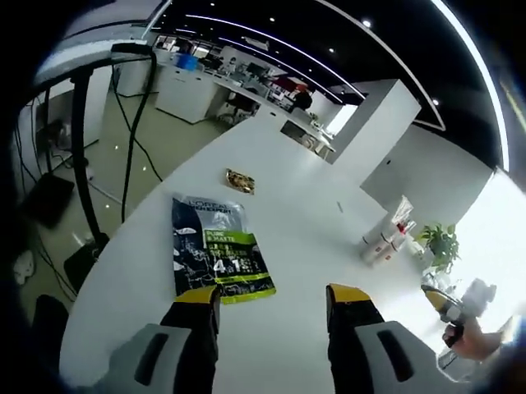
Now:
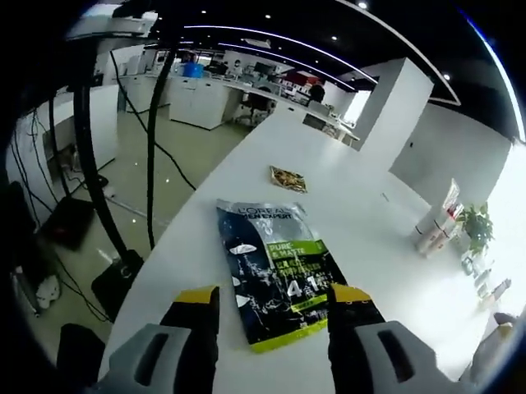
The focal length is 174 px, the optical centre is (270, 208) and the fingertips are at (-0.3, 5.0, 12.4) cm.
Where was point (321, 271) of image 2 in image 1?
[246, 257]
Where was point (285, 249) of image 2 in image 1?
[218, 236]
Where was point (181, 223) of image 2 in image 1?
[143, 209]
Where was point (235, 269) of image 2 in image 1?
[177, 245]
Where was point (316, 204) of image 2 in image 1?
[261, 205]
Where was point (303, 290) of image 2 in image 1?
[226, 269]
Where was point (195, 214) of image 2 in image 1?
[156, 202]
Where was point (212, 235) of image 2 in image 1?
[165, 220]
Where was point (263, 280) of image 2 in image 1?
[196, 255]
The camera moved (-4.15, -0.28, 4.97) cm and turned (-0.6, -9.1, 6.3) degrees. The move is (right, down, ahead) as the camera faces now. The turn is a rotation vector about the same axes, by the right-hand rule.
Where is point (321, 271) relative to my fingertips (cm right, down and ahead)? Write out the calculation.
In image 1: (246, 257)
Lens distortion: too large to triangulate
Depth: about 16.4 cm
Right of the camera: about 5.2 cm
Down from the camera: about 6.5 cm
From the fingertips = (right, down, depth) - fingertips = (5.2, 6.5, 16.4) - (-0.3, 5.0, 12.4) = (5.5, 1.5, 4.0) cm
If I closed now, would that point be between the fingertips? no
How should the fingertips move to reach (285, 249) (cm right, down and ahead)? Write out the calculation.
In image 1: (218, 236)
Lens distortion: too large to triangulate
Depth: about 17.1 cm
Right of the camera: about 1.5 cm
Down from the camera: about 4.2 cm
From the fingertips = (right, down, depth) - fingertips = (1.5, 4.2, 17.1) - (-0.3, 5.0, 12.4) = (1.8, -0.8, 4.7) cm
If I closed now, would that point be between the fingertips? no
